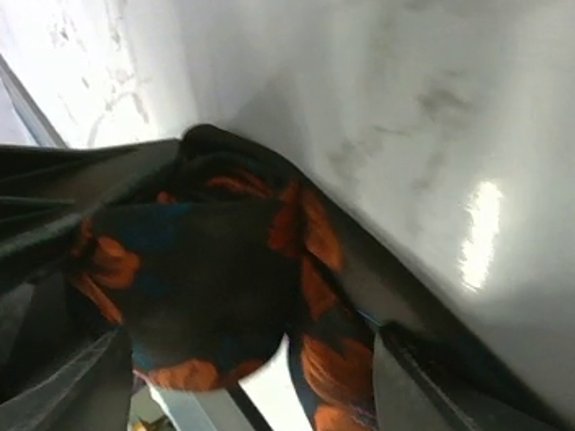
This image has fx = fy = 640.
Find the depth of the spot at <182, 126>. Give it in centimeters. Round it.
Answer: 22 cm
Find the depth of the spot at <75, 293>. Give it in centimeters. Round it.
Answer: 17 cm
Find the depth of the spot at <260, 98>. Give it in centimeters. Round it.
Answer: 15 cm
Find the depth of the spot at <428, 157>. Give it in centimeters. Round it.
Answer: 11 cm
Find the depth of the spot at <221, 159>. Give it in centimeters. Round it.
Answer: 17 cm
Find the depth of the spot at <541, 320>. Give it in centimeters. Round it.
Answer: 10 cm
